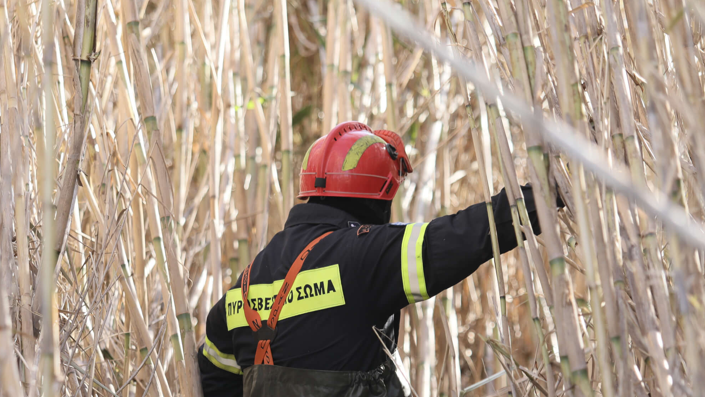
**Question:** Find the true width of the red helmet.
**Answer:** Approx. 20 centimetres

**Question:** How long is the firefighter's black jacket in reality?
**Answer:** Approx. 96 centimetres

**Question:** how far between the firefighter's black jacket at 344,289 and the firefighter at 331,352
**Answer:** Approx. 17 centimetres

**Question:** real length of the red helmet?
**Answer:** Approx. 28 centimetres

